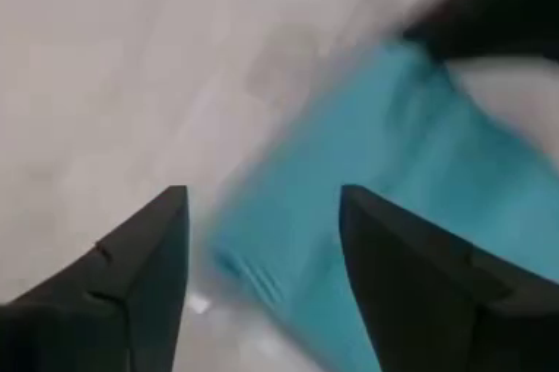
Along the gripper's pointing direction, the towel at column 396, row 136 lies ahead of the fingertips by four inches.
Horizontally, the towel at column 396, row 136 is offset from the gripper to the right.
